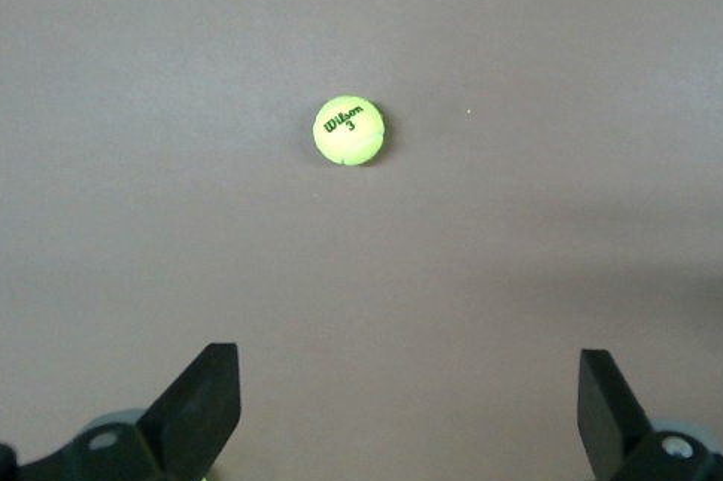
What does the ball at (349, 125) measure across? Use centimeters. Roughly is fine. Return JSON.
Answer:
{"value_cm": 7}
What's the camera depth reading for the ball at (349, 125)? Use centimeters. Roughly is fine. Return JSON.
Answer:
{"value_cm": 55}
